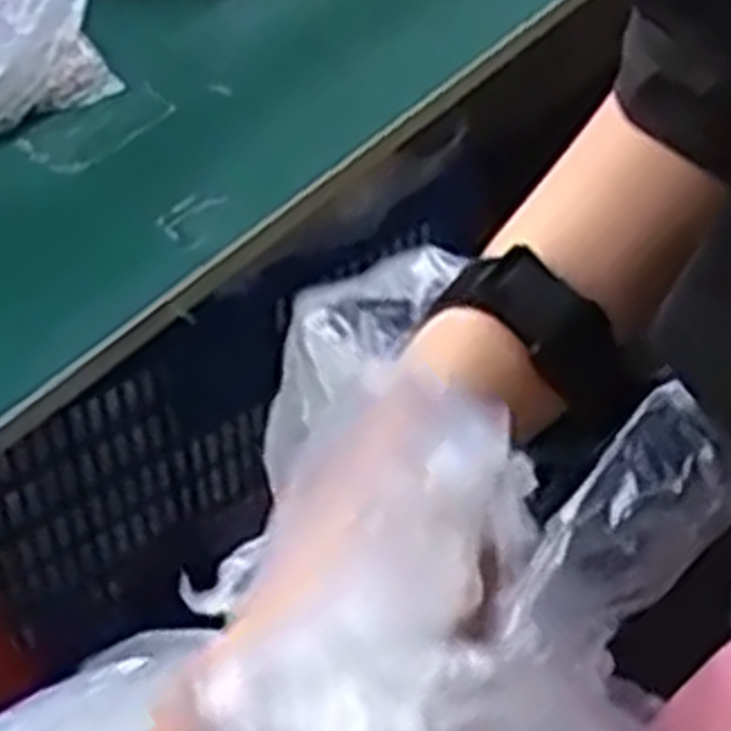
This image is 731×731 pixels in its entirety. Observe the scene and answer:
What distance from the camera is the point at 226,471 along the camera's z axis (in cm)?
131.9

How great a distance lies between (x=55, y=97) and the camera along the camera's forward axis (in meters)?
0.83

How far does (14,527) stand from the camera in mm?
1211

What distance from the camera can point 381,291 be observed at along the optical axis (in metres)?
0.48

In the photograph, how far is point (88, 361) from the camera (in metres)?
0.70

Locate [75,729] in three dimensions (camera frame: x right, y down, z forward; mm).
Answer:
(-69, 86, 328)

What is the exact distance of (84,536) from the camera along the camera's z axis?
126.2cm

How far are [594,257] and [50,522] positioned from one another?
935 millimetres

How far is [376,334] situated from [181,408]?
0.77 m

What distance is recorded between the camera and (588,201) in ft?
1.29

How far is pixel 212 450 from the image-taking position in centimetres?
129.6

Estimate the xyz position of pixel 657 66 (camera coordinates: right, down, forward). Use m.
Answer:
(0.088, -0.090, 0.400)

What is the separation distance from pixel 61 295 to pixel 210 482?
536 millimetres

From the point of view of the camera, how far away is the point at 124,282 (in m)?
0.82

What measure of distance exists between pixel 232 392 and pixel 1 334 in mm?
477

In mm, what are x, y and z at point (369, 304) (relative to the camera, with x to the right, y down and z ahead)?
(1, -22, 484)

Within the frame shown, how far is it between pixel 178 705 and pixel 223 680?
5.0 centimetres

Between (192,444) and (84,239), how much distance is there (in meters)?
0.48
